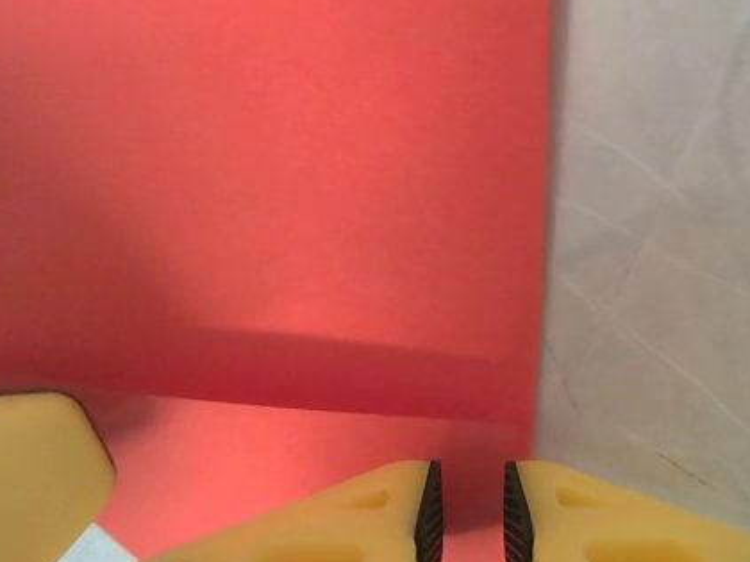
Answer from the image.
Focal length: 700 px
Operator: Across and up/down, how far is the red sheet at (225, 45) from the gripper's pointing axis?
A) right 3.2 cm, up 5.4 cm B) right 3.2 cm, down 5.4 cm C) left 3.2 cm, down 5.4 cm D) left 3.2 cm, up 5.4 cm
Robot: D
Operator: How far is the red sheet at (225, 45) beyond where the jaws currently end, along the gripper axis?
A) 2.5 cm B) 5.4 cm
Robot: A
